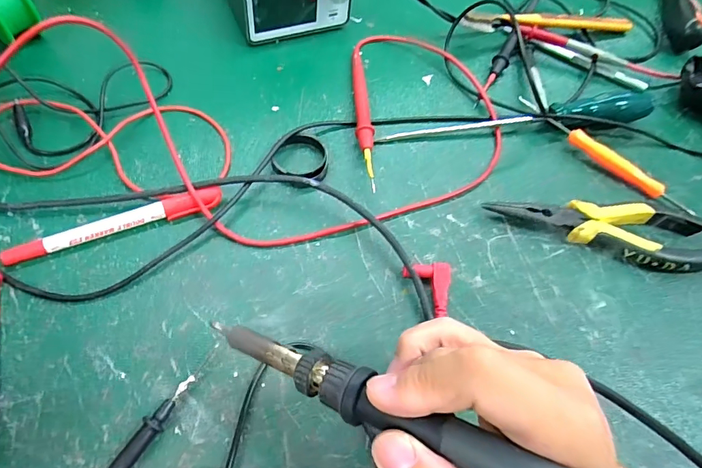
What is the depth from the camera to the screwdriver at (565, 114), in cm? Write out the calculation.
Edges: (374, 140), (653, 103)
Real span across the view ≈ 22.5 cm
Span in the image = √((653 − 374)² + (140 − 103)²) = 281 px
Focal length ≈ 450 px
Depth = focal length × real span ÷ span in the image = 450 × 22.5 ÷ 281 = 36.0 cm
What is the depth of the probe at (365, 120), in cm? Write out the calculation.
Edges: (361, 51), (371, 185)
Real span across the view ≈ 10.7 cm
Span in the image = √((371 − 361)² + (185 − 51)²) = 134 px
Depth = focal length × real span ÷ span in the image = 450 × 10.7 ÷ 134 = 35.9 cm
